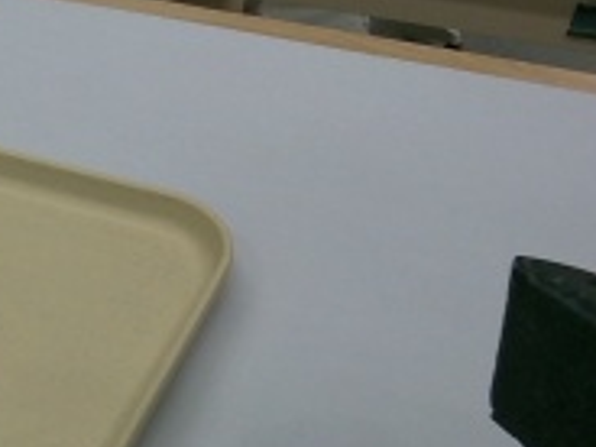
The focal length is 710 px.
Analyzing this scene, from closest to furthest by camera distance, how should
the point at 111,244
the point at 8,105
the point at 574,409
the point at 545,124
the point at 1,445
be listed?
the point at 574,409 < the point at 1,445 < the point at 111,244 < the point at 8,105 < the point at 545,124

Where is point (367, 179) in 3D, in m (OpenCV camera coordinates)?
(0.027, -0.018, 0.301)

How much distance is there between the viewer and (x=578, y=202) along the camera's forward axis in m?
0.308

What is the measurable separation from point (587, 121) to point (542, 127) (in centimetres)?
2.9

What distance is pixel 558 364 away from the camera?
0.094 meters

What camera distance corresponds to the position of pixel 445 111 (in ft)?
1.199

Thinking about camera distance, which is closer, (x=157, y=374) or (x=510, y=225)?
(x=157, y=374)

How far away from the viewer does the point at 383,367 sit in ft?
0.683

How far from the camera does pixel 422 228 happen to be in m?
0.275

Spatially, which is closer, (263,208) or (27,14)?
(263,208)

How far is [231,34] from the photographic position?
0.426 m

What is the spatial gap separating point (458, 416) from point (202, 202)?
0.350 feet

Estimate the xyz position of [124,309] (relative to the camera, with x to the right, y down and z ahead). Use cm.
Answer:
(-5.3, 2.6, 20.8)

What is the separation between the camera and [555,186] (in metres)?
0.316

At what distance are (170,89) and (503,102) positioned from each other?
0.170 meters

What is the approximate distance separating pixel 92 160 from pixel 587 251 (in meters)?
0.192

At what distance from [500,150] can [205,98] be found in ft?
0.452

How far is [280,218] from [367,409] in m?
0.094

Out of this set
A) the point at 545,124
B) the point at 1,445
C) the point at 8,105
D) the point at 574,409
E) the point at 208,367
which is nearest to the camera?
the point at 574,409

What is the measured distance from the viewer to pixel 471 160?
0.327m

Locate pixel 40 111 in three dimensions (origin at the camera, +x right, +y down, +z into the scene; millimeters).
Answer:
(-119, -52, 314)

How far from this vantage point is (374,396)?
19.8 centimetres

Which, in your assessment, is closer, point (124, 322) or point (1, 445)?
point (1, 445)
